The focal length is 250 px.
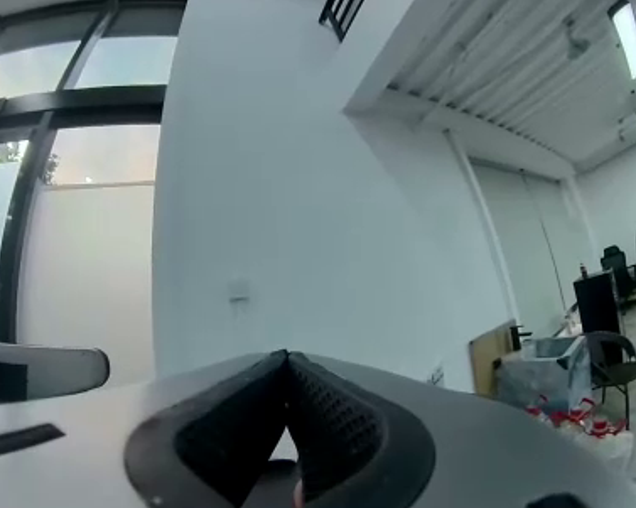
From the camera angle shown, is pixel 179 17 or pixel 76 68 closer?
pixel 76 68

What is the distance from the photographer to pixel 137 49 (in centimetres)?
153.7

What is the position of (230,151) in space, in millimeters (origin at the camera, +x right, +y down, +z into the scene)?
(-475, -561, 1272)

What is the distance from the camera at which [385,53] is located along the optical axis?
1.228 m

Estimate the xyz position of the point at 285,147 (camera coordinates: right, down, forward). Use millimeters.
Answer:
(-183, -625, 1412)

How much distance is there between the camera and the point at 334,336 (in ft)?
4.038

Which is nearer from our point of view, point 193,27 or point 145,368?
point 145,368

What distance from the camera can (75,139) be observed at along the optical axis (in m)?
1.202

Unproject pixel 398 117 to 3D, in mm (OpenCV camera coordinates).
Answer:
(688, -1110, 1904)

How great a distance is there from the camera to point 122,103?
127.7cm

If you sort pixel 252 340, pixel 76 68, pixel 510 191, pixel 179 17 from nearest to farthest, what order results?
pixel 252 340 → pixel 76 68 → pixel 179 17 → pixel 510 191

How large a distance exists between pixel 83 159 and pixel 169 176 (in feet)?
2.703

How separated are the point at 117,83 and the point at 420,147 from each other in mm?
2509

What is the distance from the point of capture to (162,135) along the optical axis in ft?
3.767

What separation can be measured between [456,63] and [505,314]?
6.526 ft

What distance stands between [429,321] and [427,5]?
1749mm

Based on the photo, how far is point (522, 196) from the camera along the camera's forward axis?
2.849 m

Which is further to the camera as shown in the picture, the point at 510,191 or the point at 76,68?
the point at 510,191

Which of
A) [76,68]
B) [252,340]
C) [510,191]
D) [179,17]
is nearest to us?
[252,340]

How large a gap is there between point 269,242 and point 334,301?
0.440m

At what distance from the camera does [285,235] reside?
127.0 centimetres

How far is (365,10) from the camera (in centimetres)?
120.6

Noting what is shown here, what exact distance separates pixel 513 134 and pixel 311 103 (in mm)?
2815
